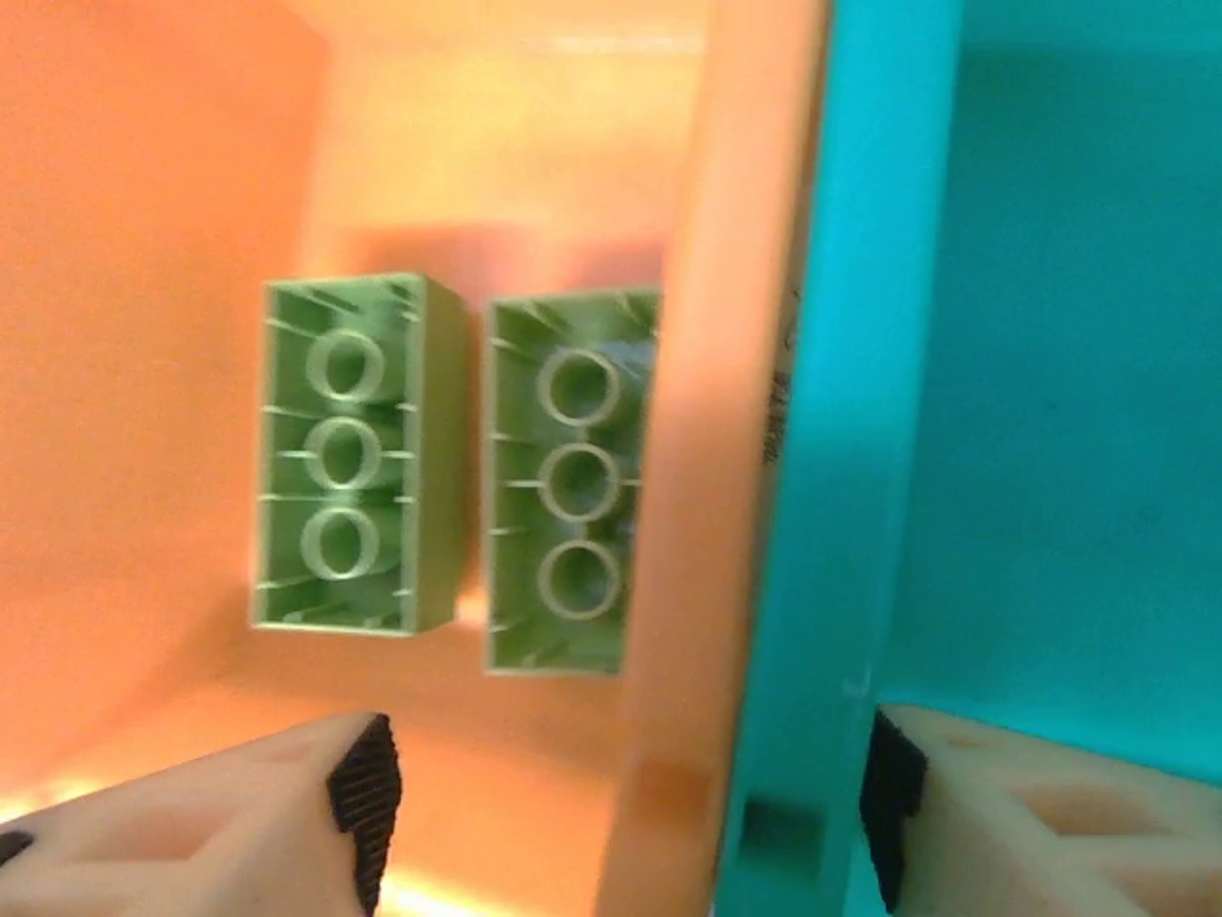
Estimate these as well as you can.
How far should the jaws open to grab the narrow lime lego at (363, 539)?
36 millimeters.

Report the longest visible dimension of the narrow lime lego at (363, 539).
63 millimeters.

